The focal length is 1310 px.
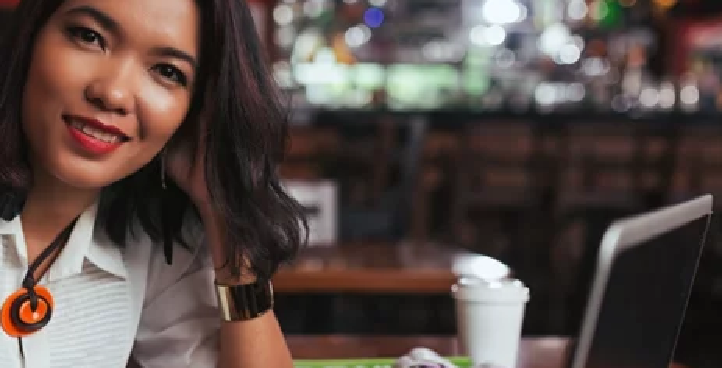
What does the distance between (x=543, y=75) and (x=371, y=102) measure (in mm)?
2198

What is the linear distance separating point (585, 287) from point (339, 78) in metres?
9.15

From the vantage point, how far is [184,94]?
123cm

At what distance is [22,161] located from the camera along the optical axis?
4.14ft

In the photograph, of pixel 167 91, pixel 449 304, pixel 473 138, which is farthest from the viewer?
pixel 473 138

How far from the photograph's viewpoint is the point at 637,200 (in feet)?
19.8

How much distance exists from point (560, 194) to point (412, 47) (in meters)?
4.31

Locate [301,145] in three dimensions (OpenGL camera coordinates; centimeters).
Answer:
(-29, 19, -648)

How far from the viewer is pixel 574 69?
9.89 metres

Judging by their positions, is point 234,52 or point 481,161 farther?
point 481,161

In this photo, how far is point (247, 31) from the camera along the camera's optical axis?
1289 mm

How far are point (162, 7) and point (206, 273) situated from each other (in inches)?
14.5

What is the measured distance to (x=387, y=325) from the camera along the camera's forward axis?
17.3 ft

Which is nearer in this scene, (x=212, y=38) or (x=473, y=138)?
(x=212, y=38)

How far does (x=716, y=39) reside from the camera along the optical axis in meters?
10.2

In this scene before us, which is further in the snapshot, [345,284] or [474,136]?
[474,136]

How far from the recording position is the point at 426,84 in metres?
10.1

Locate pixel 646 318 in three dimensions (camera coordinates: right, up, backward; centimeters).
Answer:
(19, -9, -89)

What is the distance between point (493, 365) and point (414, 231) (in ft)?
12.5

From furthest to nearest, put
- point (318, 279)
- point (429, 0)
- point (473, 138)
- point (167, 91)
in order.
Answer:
point (429, 0), point (473, 138), point (318, 279), point (167, 91)

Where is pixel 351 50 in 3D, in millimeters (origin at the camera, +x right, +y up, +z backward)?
(-74, 1011, -10017)

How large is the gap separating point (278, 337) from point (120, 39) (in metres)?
0.40

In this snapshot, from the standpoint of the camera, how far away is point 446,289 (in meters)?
2.76
